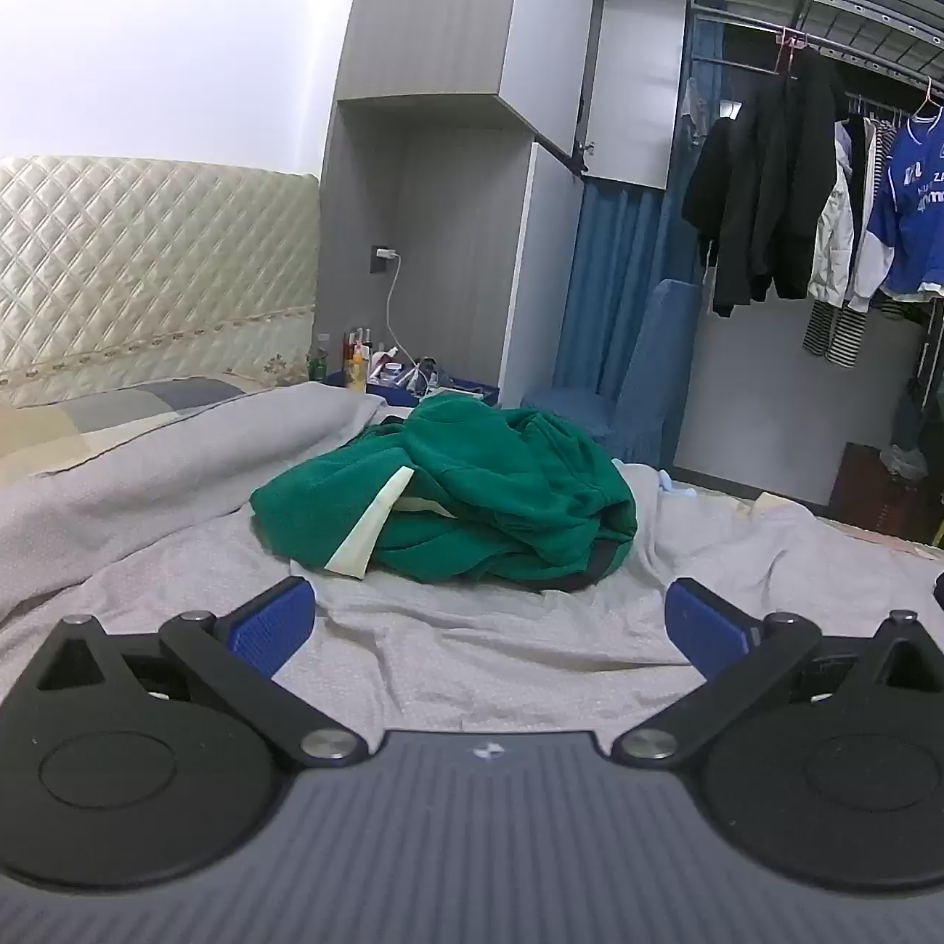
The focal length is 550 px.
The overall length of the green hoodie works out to 48.1 cm.
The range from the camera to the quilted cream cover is 69.0 cm.
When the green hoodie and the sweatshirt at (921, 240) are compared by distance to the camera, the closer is the green hoodie.
